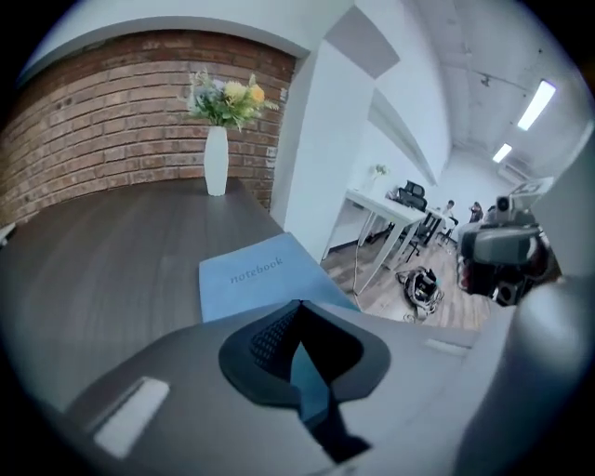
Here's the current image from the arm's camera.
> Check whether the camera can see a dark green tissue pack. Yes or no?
No
